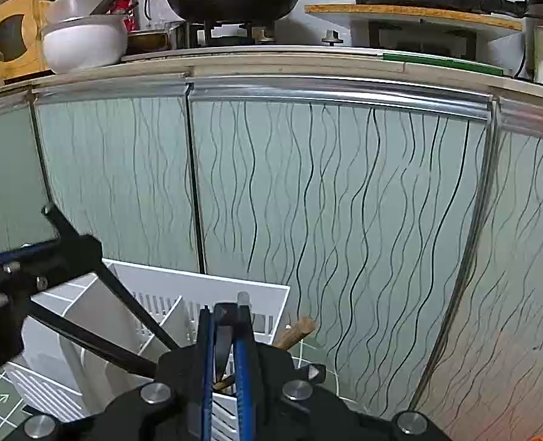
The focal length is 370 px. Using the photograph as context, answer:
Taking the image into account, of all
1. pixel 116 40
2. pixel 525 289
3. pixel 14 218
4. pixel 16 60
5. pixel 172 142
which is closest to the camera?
pixel 525 289

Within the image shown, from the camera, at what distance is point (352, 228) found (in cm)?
53.7

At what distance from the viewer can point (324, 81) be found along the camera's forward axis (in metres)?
0.47

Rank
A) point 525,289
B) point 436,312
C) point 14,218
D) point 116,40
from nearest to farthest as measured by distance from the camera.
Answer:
point 525,289
point 436,312
point 116,40
point 14,218

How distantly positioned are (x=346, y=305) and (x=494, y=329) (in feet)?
0.82

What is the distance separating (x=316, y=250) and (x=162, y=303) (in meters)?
0.34

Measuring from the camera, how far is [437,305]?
0.52m

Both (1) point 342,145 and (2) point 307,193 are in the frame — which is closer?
(1) point 342,145

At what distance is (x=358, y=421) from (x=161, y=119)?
59.6 centimetres

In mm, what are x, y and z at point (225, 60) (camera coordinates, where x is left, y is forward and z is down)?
(62, 515, -239)

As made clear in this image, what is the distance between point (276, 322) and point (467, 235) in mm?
349

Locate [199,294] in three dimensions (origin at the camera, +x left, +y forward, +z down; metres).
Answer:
(0.052, 0.261, 0.053)

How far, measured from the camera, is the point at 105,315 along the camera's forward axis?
253 millimetres

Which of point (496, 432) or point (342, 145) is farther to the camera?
point (496, 432)

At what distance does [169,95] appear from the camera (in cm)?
56.6

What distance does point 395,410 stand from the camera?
64.2cm

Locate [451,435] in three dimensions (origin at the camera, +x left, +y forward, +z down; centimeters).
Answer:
(-37.8, 59.0, 42.0)

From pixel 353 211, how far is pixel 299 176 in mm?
93

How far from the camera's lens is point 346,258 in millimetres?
560

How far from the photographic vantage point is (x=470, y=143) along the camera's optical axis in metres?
0.42

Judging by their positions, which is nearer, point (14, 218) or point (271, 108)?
point (271, 108)

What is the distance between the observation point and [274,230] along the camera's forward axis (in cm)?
59.4

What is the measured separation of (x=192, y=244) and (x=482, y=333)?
0.53m
